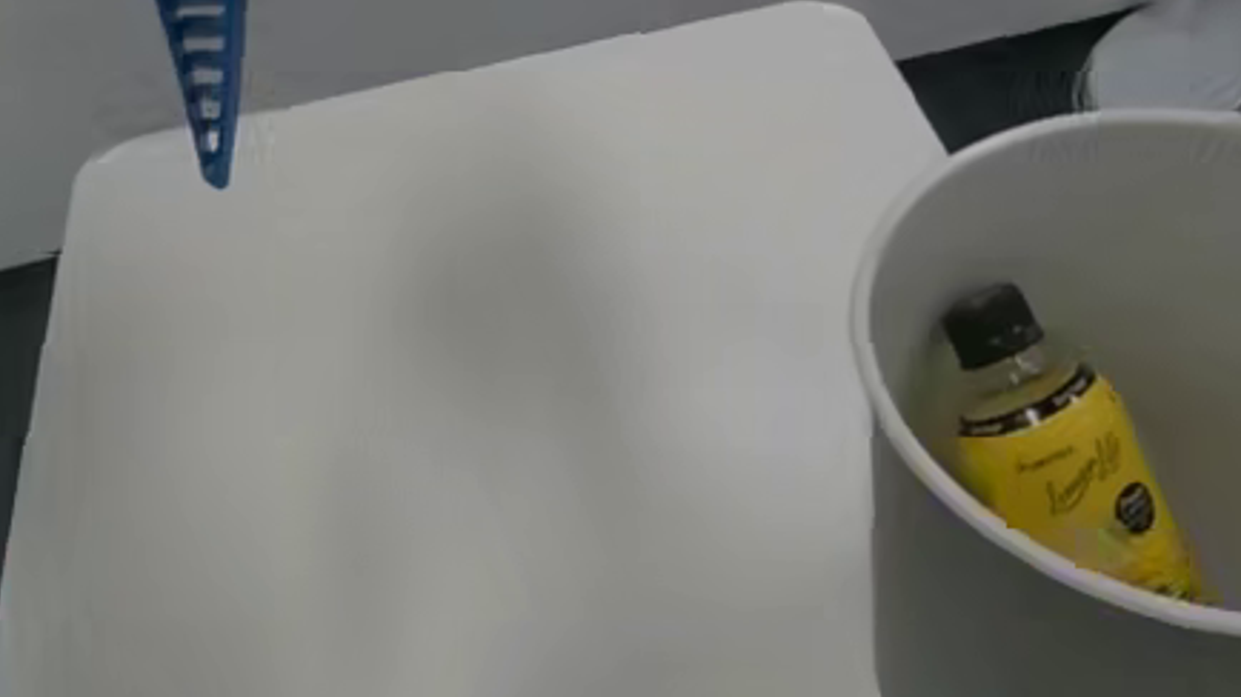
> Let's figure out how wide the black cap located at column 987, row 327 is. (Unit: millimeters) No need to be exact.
30 mm
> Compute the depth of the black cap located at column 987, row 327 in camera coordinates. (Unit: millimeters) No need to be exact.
417 mm
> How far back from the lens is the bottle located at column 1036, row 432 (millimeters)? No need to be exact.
407 mm
